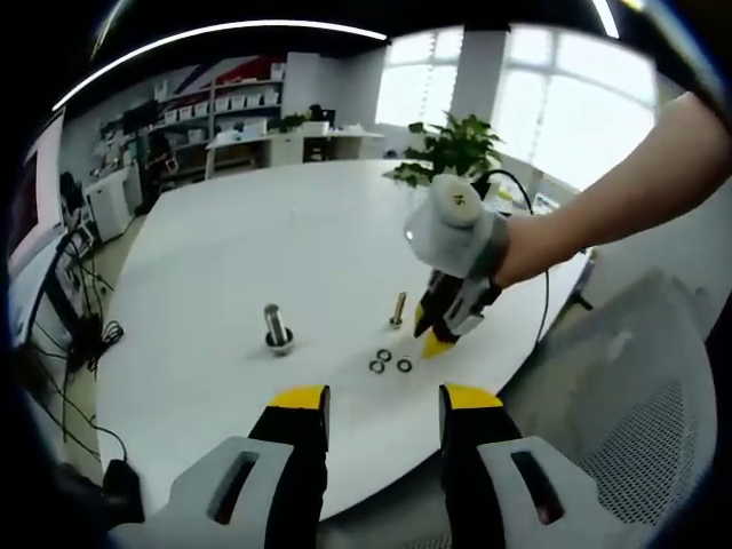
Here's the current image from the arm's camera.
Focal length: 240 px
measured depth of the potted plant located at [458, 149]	0.80 m
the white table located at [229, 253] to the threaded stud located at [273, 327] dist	0.28 m
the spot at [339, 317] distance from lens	0.34 m
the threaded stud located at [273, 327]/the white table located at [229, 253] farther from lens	the white table
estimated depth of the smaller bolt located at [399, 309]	0.32 m
